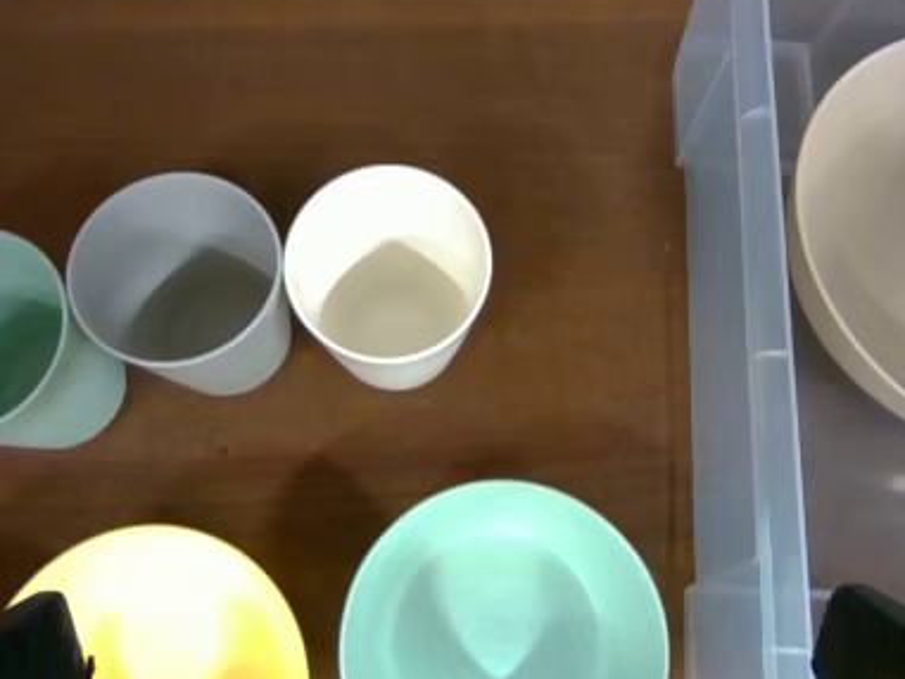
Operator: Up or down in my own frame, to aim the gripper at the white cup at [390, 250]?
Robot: down
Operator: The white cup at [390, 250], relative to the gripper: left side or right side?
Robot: left
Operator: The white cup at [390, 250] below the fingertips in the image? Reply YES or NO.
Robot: NO
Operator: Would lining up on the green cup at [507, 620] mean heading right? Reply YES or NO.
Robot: YES
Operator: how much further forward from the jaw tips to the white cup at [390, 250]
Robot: 261mm
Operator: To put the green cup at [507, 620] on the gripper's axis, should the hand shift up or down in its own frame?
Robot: down
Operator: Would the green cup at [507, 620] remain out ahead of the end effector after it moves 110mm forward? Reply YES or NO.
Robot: YES
